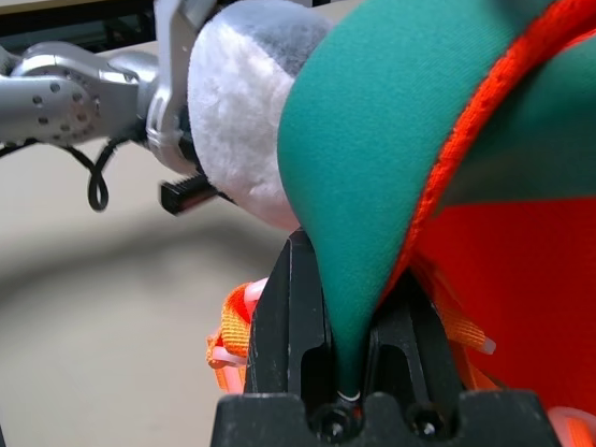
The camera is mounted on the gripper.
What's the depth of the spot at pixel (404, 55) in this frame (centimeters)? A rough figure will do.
Estimated at 7 cm.
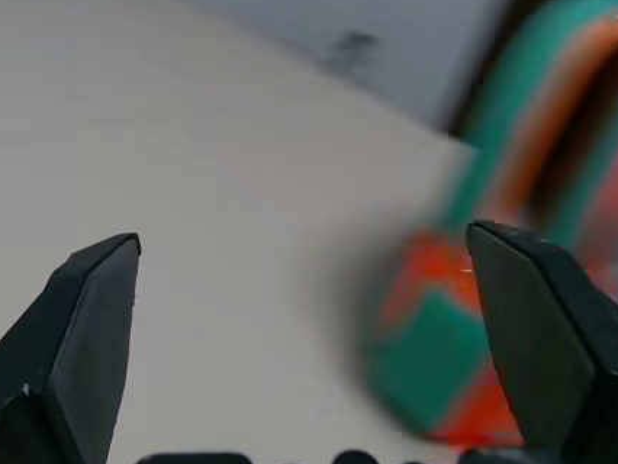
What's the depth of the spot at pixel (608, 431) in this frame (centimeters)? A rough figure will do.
Estimated at 8 cm.
